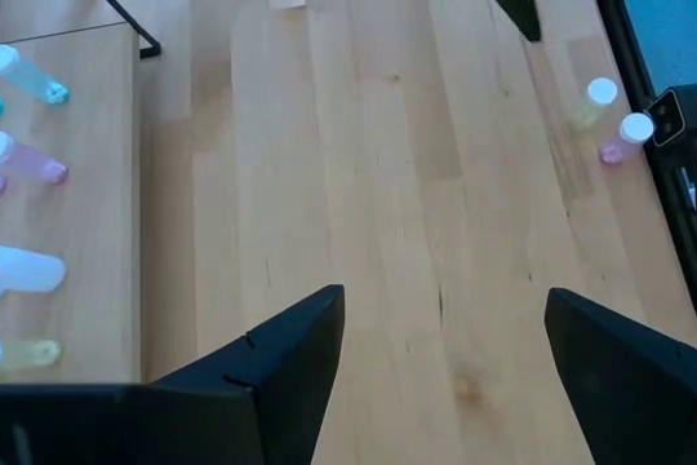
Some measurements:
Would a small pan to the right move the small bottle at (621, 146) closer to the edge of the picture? no
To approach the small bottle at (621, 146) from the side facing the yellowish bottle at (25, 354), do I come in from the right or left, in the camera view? left
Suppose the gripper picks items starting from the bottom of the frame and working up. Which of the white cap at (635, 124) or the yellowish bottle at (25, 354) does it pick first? the yellowish bottle
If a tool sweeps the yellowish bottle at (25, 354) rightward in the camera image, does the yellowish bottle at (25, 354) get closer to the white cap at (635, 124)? yes
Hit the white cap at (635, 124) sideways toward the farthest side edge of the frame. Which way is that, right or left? left
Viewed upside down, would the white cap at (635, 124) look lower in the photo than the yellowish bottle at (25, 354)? yes
